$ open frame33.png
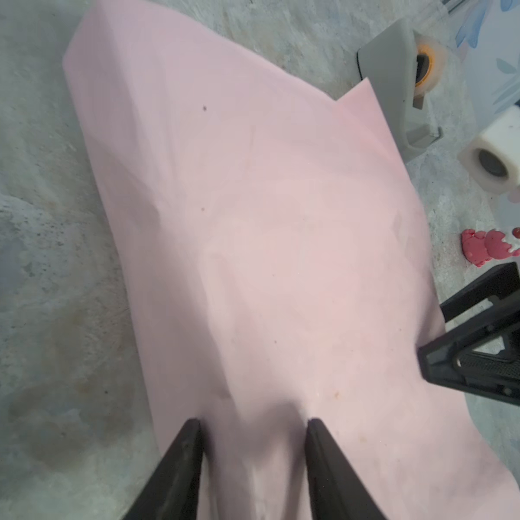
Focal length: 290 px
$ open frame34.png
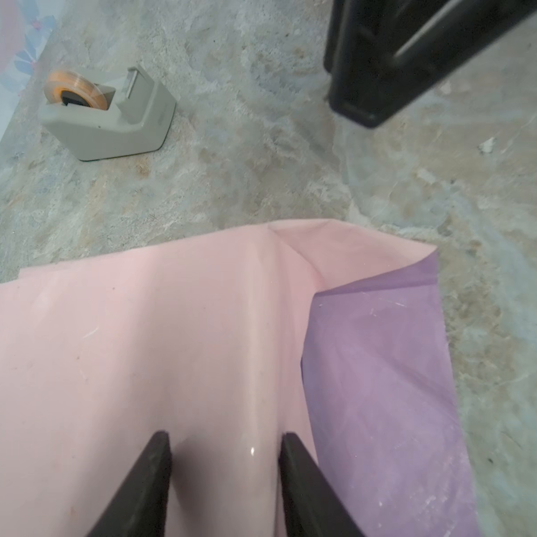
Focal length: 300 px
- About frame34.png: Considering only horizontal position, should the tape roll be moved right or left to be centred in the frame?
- Right
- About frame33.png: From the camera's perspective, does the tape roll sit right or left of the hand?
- Right
